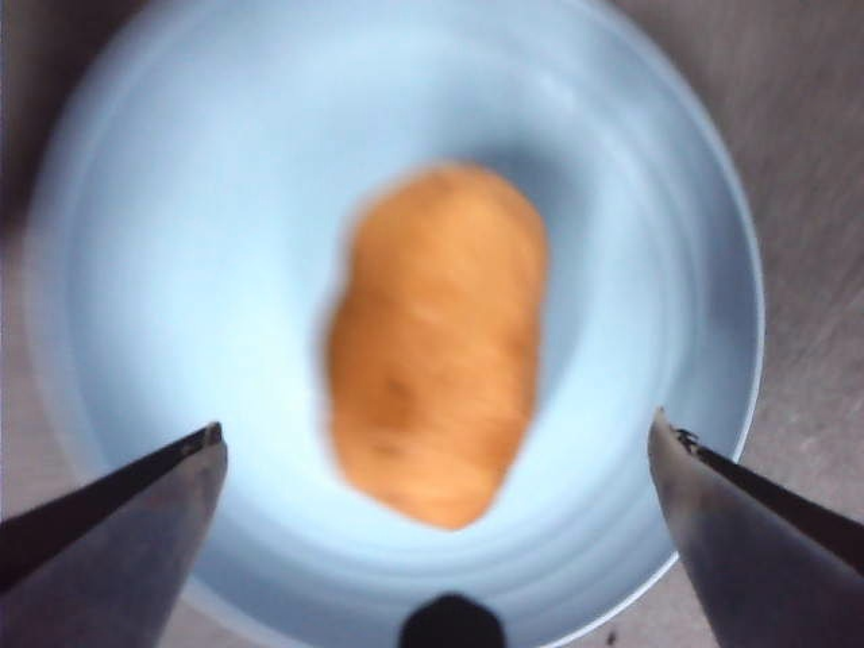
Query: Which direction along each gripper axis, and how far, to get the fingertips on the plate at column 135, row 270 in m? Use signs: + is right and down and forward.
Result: (-0.094, -0.019, +0.066)
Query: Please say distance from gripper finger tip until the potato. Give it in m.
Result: 0.023
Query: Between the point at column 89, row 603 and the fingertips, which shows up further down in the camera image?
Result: the point at column 89, row 603
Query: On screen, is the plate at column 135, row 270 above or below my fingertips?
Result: above
